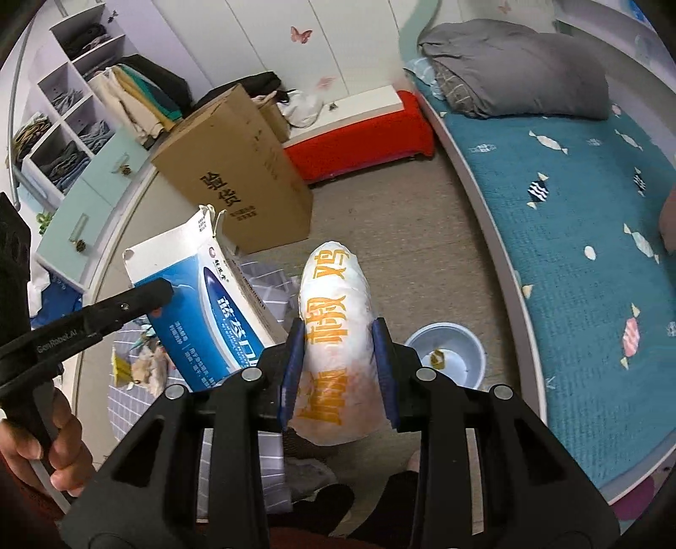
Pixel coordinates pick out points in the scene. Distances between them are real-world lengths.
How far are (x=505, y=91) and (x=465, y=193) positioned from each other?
0.595m

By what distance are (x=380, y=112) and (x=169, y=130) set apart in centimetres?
109.3

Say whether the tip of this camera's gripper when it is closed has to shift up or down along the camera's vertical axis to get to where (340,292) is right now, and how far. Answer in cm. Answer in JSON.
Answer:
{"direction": "up", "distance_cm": 2.1}

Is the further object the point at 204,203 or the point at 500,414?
the point at 204,203

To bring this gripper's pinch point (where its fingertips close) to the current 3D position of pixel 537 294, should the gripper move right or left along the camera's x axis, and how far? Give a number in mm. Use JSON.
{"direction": "right", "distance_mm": 448}

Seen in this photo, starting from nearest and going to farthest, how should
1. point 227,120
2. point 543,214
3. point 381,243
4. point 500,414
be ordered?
point 500,414
point 543,214
point 227,120
point 381,243

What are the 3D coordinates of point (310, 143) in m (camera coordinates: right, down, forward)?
(-0.153, -0.621, 1.283)

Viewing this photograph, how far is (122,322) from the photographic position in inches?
4.37

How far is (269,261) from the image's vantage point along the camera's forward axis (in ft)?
4.683

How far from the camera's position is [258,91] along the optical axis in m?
1.103

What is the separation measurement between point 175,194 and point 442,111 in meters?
1.299

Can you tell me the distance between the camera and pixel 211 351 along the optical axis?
0.160 metres

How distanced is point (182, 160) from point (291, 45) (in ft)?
2.913

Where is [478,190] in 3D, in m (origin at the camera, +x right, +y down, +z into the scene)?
(0.430, -0.217, 0.707)

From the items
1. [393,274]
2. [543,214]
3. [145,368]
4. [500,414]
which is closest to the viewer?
[500,414]

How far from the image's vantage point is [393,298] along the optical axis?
3.466 feet

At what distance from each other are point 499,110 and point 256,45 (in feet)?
4.235

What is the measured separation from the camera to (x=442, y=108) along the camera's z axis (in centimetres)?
93.5

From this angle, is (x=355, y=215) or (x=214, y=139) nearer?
(x=214, y=139)

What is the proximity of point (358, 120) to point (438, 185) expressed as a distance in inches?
21.32

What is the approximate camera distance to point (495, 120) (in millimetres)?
788

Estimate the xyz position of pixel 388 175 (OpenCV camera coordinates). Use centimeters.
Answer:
(28.6, -49.1, 143.9)

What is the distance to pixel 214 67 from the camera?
110.3 cm

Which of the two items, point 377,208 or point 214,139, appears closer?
point 214,139

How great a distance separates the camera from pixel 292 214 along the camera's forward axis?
1.281 m

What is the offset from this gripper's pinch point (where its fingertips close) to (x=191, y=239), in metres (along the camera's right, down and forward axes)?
(-0.101, -0.050, 0.026)

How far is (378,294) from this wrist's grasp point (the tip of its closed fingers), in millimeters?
986
